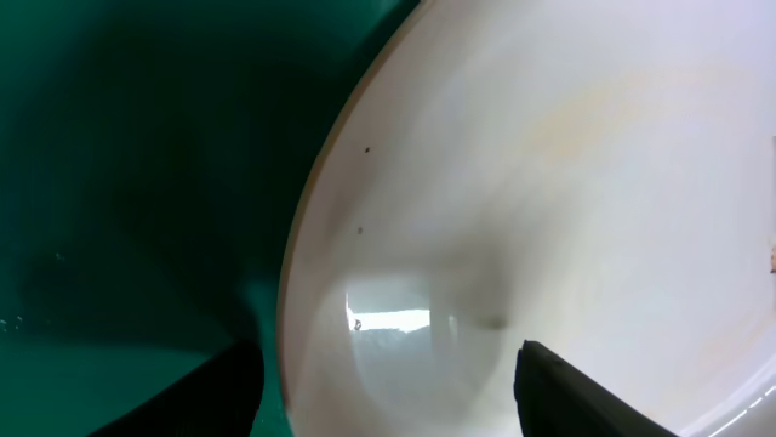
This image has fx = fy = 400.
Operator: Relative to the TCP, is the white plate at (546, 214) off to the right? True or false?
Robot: True.
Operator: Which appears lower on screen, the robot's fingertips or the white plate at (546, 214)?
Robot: The robot's fingertips.
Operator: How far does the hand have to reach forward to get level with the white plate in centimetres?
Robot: 2.0 cm.
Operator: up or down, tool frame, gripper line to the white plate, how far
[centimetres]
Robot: Up by 3.0 cm.
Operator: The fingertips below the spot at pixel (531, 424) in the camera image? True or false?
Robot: False.
